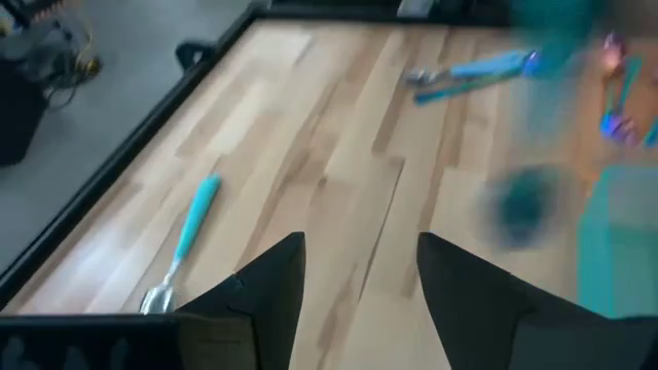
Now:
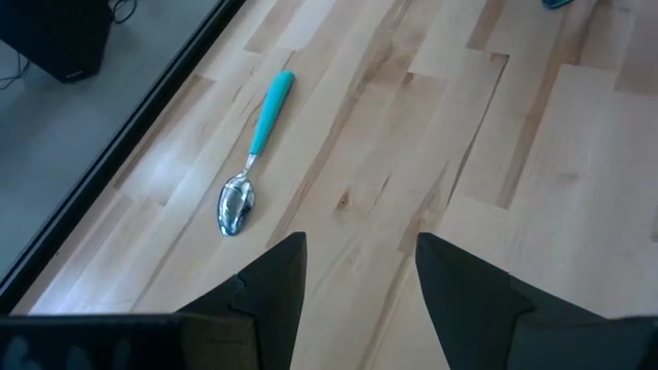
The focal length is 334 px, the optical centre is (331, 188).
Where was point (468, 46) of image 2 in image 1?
[372, 153]
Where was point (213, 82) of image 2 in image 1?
[141, 187]
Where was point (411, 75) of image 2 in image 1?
[325, 180]
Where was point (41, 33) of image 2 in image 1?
out of view
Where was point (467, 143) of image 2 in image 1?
[374, 239]
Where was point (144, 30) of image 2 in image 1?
[81, 117]
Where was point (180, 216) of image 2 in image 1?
hidden
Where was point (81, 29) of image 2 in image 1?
[9, 116]
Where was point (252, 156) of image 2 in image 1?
[177, 261]
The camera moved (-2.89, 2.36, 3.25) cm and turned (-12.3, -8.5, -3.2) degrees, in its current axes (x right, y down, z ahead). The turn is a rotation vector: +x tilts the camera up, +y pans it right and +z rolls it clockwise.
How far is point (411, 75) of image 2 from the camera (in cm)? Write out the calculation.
In image 1: (325, 180)
Lens distortion: small
With the camera's turn undone = (325, 180) rotated by (12.3, 8.5, 3.2) degrees = (378, 107)
Disparity in x = 378 - 411 = -33 px
Pixels from centre = 378 - 331 = 47 px
Depth = (focal length × move right - pixels from centre × move ahead) / disparity = (334 × (-2.89) - 47 × 3.25) / (-33) = (-965.26 - 152.75) / (-33) = -1118.01 / (-33) = 33.9 cm
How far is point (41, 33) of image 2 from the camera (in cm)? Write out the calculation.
In image 1: out of view, so can't triangulate
Depth by eye ≈ 174.8 cm
